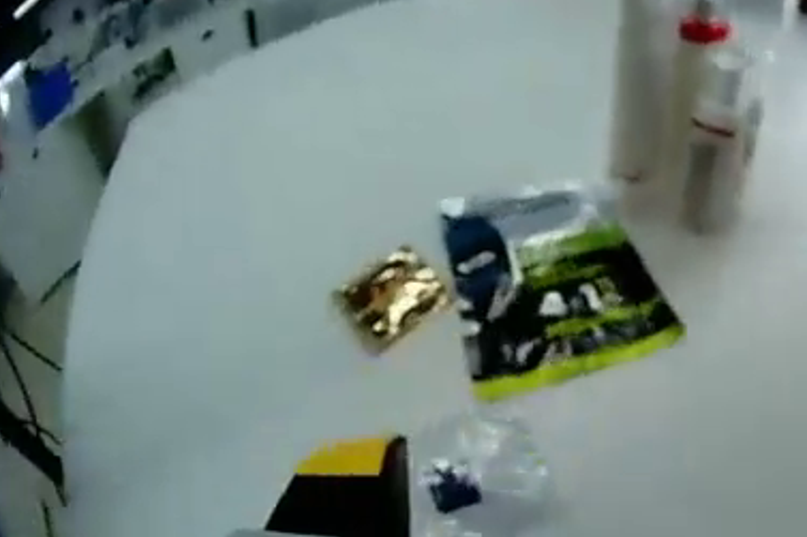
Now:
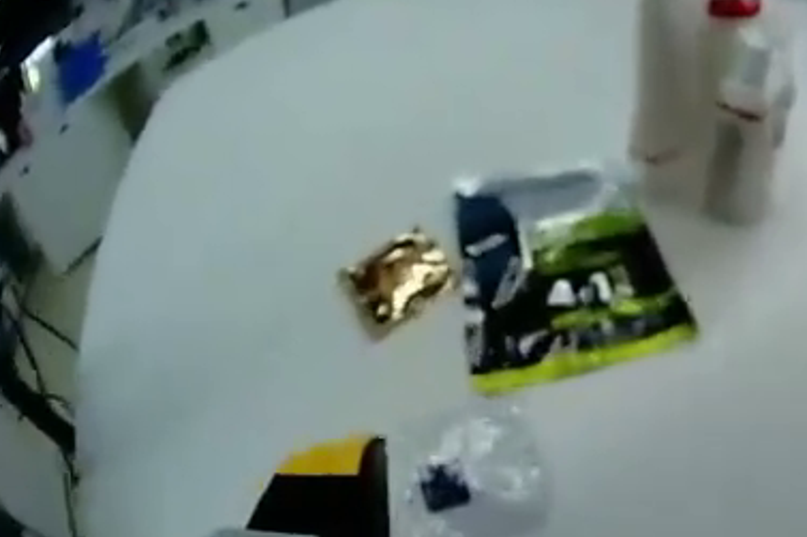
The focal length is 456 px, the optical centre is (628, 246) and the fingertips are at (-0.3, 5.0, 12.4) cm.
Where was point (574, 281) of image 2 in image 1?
[564, 293]
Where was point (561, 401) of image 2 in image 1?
[560, 404]
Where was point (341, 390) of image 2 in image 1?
[341, 403]
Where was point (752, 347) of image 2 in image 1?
[733, 350]
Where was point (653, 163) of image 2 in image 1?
[632, 181]
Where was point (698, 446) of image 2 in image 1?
[693, 440]
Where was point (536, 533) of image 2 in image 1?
[541, 532]
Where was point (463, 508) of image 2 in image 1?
[473, 508]
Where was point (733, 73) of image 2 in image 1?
[707, 93]
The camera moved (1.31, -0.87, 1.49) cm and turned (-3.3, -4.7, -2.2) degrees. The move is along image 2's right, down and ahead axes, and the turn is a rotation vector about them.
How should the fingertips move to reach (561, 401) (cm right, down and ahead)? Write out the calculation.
In image 1: (560, 404)
Lens distortion: small
Corrected for the turn = (560, 404) rotated by (3.3, 4.7, 2.2) degrees = (593, 372)
Parallax in x = 593 - 561 = 32 px
Pixels from centre = 593 - 628 = -35 px
Depth = (focal length · move right - pixels from centre · move ahead) / parallax = (456 · 1.31 - (-35) · 1.49) / 32 = (597.36 - (-52.15)) / 32 = 649.51 / 32 = 20.3 cm
Right of the camera ≈ -3.1 cm
Down from the camera ≈ 7.2 cm
Offset = (right, down, depth) - fingertips = (-3.1, 7.2, 20.3) - (-0.3, 5.0, 12.4) = (-2.8, 2.2, 7.9) cm
Between the fingers? no
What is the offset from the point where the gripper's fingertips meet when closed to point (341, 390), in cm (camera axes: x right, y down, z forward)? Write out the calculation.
In image 1: (341, 403)
Lens distortion: noticeable, but triangulation still works here
Corrected for the turn = (341, 403) rotated by (3.3, 4.7, 2.2) degrees = (390, 358)
Parallax in x = 390 - 341 = 49 px
Pixels from centre = 390 - 628 = -238 px
Depth = (focal length · move right - pixels from centre · move ahead) / parallax = (456 · 1.31 - (-238) · 1.49) / 49 = (597.36 - (-354.62)) / 49 = 951.98 / 49 = 19.4 cm
Right of the camera ≈ -15.0 cm
Down from the camera ≈ 7.5 cm
Offset = (right, down, depth) - fingertips = (-15.0, 7.5, 19.4) - (-0.3, 5.0, 12.4) = (-14.7, 2.5, 7.0) cm
Between the fingers? no
